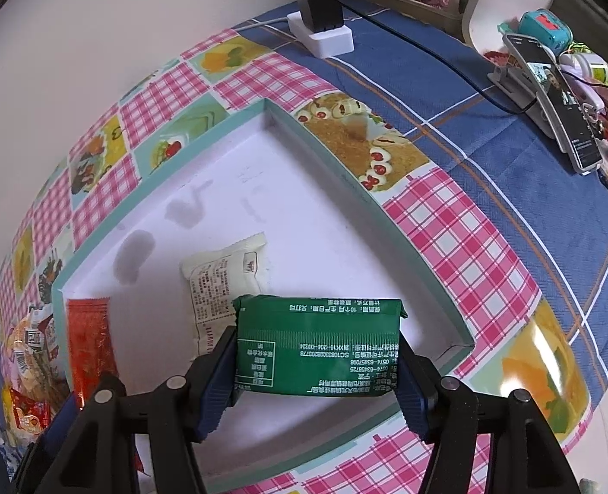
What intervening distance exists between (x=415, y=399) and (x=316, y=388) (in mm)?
37

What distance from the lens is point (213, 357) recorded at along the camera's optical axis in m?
0.085

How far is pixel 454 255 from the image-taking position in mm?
153

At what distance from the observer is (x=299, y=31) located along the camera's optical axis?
0.832 ft

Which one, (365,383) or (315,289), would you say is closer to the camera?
(365,383)

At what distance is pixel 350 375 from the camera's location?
8.9 centimetres

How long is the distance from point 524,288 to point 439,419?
5.34 inches

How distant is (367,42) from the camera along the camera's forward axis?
25.1 centimetres

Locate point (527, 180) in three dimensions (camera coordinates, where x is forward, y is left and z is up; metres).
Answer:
(0.160, -0.188, 0.059)

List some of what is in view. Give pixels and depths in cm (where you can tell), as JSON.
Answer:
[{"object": "phone", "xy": [563, 116]}, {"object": "green packet", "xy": [317, 345], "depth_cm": 9.5}, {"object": "white power strip", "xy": [326, 38], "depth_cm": 22.8}]

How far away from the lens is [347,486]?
0.384 feet

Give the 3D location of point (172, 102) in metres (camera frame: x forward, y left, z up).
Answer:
(0.274, 0.168, 0.186)

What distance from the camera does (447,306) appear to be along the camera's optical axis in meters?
0.126

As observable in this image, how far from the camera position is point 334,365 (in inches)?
3.60

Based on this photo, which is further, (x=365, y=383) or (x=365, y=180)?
(x=365, y=180)

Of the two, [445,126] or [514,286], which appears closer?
[514,286]

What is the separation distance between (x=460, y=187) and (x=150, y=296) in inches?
9.99

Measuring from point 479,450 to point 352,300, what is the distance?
5.84 inches
